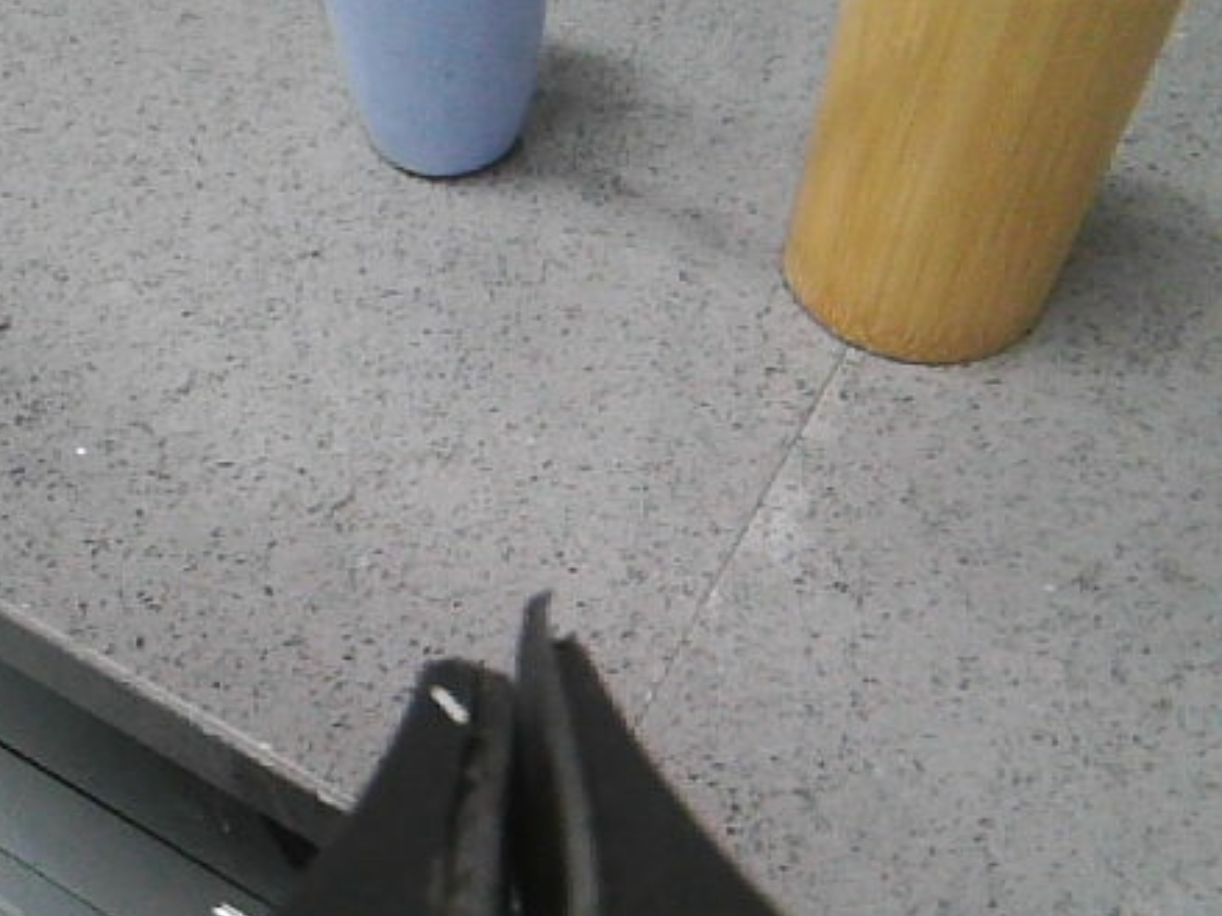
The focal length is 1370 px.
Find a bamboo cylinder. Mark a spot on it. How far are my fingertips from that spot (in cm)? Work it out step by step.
Where the fingertips would meet: at (519, 758), depth: about 11.7 cm
Bamboo cylinder: at (933, 212), depth: about 36.9 cm
Ahead = object depth - fingertip depth = 36.9 - 11.7 = 25.2 cm
Right of the fingertips: about 11.8 cm
Down from the fingertips: about -7.7 cm
Straight-line distance = sqrt(ahead^2 + right^2 + down^2) = sqrt(25.2^2 + 11.8^2 + (-7.7)^2) = 28.9 cm
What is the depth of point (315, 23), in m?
0.533
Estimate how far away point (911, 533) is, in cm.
37.3
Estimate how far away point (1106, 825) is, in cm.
32.0
